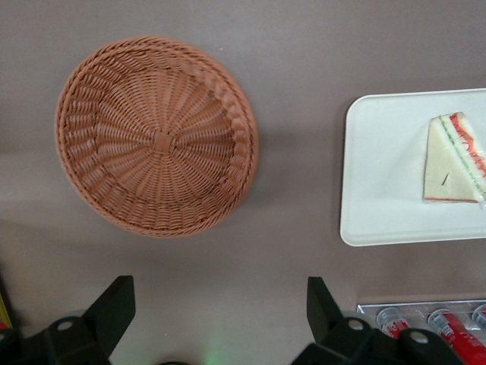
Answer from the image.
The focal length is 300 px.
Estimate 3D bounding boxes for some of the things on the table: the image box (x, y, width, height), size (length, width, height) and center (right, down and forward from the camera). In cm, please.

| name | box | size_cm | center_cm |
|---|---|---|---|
| brown wicker basket | [55, 37, 203, 200] | [28.2, 28.0, 5.8] | [-12.4, -5.9, 45.2] |

